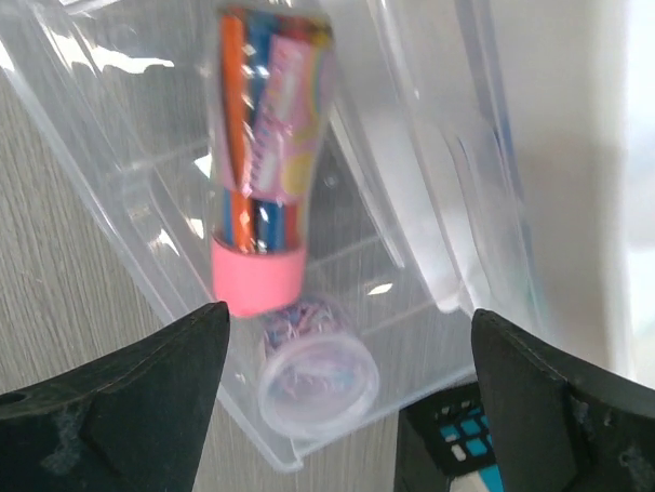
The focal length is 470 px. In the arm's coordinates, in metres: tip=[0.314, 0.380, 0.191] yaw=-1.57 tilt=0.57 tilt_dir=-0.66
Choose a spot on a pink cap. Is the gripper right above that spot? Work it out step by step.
Pink cap: at (256, 278)
Where the gripper would land: (295, 241)
Offset right in the picture ~ -0.018 m
Offset up in the picture ~ -0.014 m
Picture right, in the arm's axes = (cos(yaw), sin(yaw)) = (cos(-1.57), sin(-1.57)) = (0.001, -1.000)
Picture up, in the arm's axes = (-sin(yaw), cos(yaw)) = (1.000, 0.001)
Move = offset right * picture right + offset up * picture up = -0.018 * (0.001, -1.000) + (-0.014) * (1.000, 0.001) = (-0.014, 0.018) m
Goal = tip + move = (0.314, 0.380) + (-0.014, 0.018) = (0.300, 0.398) m
Length of the move = sqrt((-0.014)**2 + 0.018**2) = 0.023 m
Lined up (within 0.02 m)? 0.023 >= 0.02, so no
